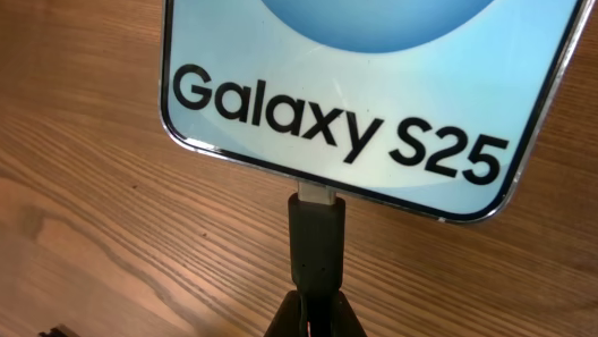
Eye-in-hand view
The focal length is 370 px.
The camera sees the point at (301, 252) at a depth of 0.084 metres.
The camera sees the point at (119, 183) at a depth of 0.411 metres.
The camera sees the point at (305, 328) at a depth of 0.076 metres.
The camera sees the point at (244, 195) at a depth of 0.344 metres.
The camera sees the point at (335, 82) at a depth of 0.064 metres.
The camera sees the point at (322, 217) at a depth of 0.081 metres.
